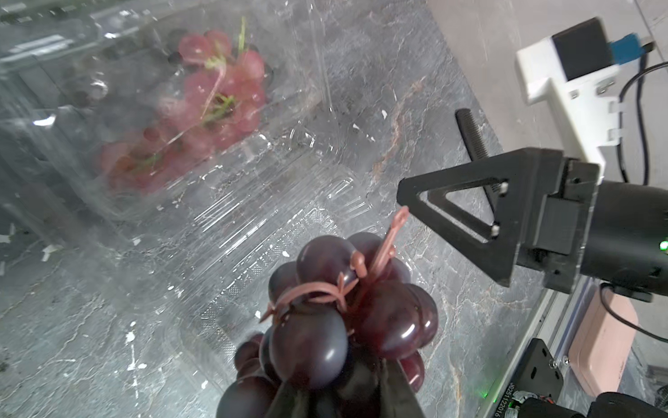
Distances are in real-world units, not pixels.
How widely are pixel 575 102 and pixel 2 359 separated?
362 mm

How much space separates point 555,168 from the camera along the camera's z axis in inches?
5.72

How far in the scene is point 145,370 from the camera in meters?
0.212

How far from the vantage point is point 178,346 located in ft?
0.731

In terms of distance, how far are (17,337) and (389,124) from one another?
0.344 metres

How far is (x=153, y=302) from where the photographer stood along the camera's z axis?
0.724ft

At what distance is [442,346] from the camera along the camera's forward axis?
13.05 inches

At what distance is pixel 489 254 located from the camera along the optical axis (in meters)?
0.154

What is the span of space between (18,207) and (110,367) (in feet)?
0.364

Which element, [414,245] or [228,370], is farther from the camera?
[414,245]

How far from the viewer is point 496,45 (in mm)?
456

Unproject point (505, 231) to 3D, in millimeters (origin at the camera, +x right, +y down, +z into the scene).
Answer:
(87, 10, 150)

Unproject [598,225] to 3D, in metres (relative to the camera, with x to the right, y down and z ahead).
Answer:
(0.141, 0.008, 0.156)

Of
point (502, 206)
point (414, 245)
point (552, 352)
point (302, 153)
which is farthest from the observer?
point (552, 352)

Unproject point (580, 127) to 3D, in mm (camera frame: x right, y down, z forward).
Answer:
(144, -44, 169)

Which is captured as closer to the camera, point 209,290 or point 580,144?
point 580,144

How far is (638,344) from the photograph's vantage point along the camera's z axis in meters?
0.516

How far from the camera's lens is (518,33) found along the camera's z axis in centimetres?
42.7

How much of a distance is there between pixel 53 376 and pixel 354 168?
267 millimetres

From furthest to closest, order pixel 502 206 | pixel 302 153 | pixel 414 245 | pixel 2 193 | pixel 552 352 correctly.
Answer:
pixel 552 352 → pixel 414 245 → pixel 302 153 → pixel 2 193 → pixel 502 206

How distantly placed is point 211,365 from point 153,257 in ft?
0.279

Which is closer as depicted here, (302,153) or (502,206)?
(502,206)

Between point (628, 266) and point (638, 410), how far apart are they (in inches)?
7.70
